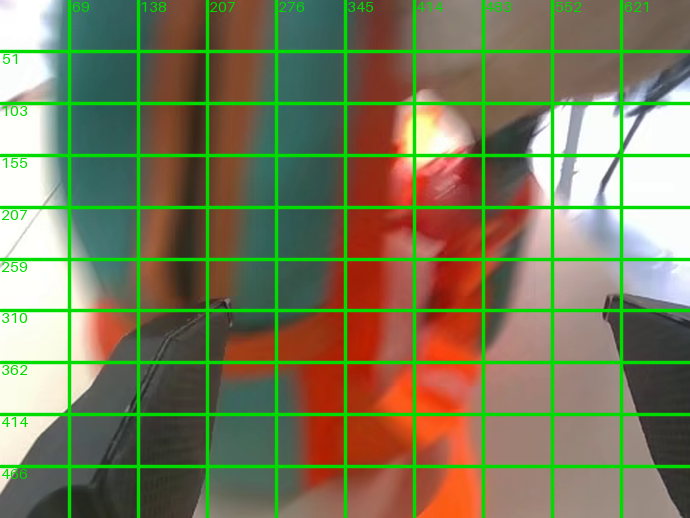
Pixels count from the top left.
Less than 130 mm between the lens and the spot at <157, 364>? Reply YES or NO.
YES.
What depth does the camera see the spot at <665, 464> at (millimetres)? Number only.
85
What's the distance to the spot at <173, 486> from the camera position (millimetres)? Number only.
71
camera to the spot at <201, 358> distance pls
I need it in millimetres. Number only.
85
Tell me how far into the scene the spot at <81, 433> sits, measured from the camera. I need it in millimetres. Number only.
61
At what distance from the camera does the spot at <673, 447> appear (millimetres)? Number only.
81
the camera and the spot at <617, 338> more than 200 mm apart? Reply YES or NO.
NO.
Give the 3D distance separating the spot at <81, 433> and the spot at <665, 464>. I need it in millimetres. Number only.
84
